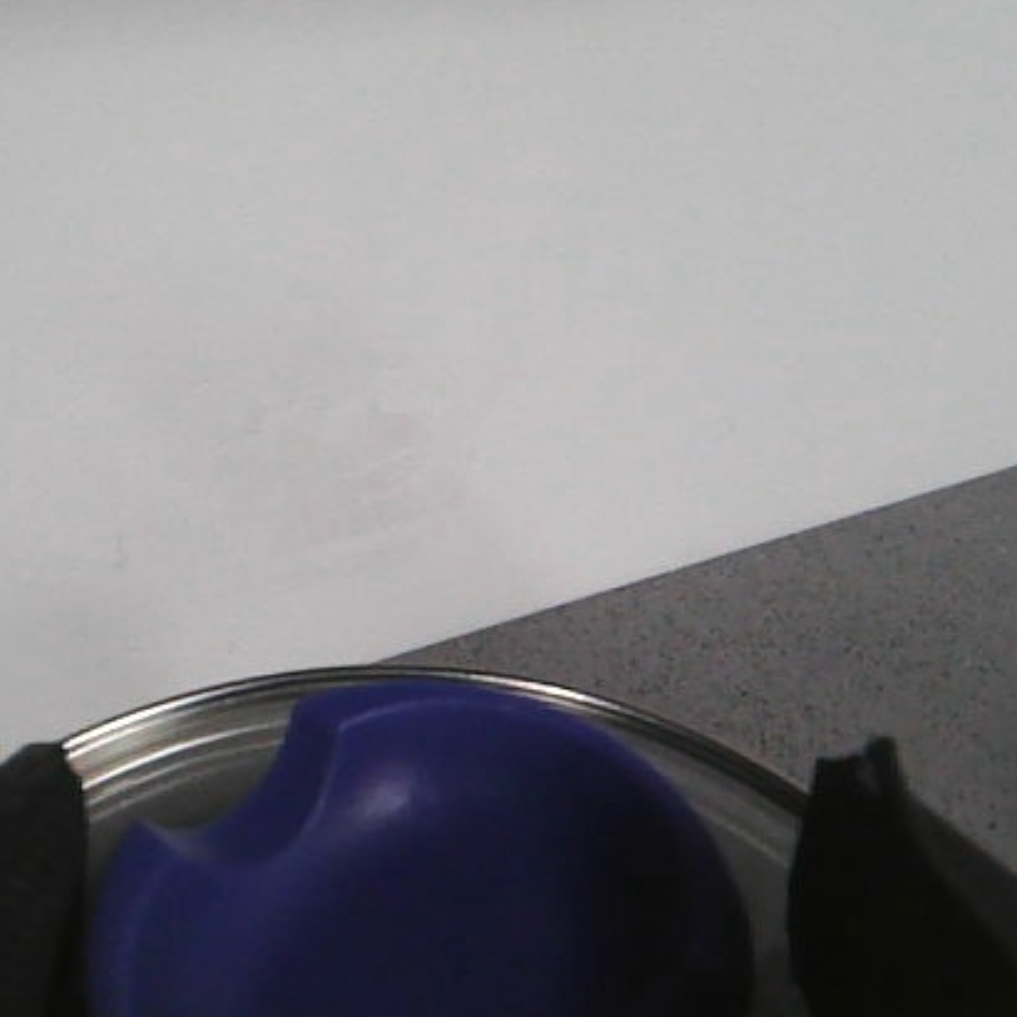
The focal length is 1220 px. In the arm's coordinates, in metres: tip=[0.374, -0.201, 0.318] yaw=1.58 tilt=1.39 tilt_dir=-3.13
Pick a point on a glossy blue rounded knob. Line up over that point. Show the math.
Glossy blue rounded knob: at (465, 921)
Where the gripper would land: (442, 901)
Gap right in the image ≈ 0.003 m
Gap up in the image ≈ -0.002 m
Image right, in the arm's axes = (cos(yaw), sin(yaw)) = (cos(1.58), sin(1.58)) = (-0.009, 1.000)
Image up, in the arm's axes = (-sin(yaw), cos(yaw)) = (-1.000, -0.009)
Move = gap right × image right + gap up × image up = 0.003 × (-0.009, 1.000) + (-0.002) × (-1.000, -0.009) = (0.002, 0.003) m
New position = tip + move = (0.374, -0.201) + (0.002, 0.003) = (0.376, -0.198) m
Distance to move = √(0.002² + 0.003²) = 0.004 m
Lined up before the move (within 0.02 m)? 0.004 < 0.02, so yes
